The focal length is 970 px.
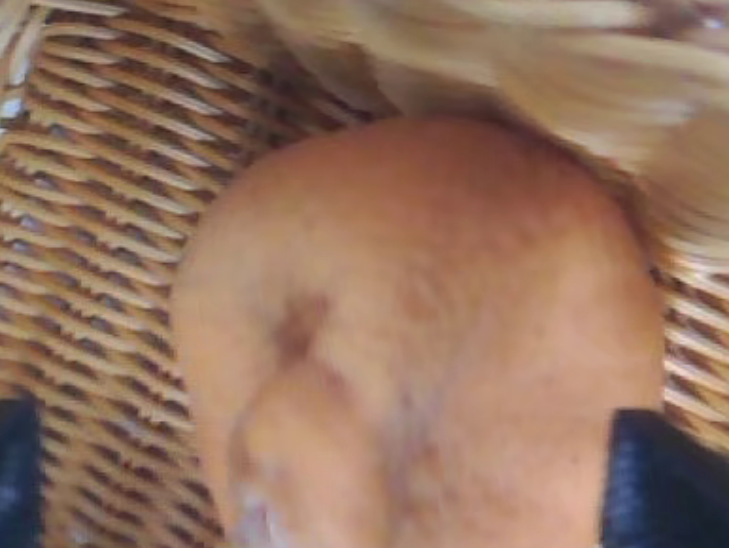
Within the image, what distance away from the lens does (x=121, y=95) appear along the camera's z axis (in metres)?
0.190

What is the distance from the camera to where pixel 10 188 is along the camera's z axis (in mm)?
200

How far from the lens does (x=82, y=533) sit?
21.0cm

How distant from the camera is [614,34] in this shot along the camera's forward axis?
99mm

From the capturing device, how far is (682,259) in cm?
16.5

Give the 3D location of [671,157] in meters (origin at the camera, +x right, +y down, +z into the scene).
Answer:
(0.039, -0.015, 0.124)

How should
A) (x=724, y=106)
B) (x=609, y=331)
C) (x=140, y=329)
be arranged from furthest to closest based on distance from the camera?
(x=140, y=329), (x=609, y=331), (x=724, y=106)

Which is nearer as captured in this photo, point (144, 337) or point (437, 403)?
point (437, 403)

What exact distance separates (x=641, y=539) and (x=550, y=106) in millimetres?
54

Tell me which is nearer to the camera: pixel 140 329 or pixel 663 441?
pixel 663 441

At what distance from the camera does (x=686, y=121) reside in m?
0.109

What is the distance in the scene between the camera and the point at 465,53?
4.72 inches

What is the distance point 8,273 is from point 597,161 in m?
0.127

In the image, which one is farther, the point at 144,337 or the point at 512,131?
the point at 144,337

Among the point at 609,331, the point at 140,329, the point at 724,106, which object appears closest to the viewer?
the point at 724,106

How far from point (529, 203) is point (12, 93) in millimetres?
115

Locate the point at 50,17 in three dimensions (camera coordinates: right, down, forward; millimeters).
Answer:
(-63, -51, 188)

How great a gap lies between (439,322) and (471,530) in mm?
27

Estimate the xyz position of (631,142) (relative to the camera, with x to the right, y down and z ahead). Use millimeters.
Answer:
(34, -17, 125)

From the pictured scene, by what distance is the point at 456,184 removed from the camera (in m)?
0.135

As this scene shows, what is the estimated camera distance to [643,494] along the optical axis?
0.111 metres

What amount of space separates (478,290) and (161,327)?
3.45 inches
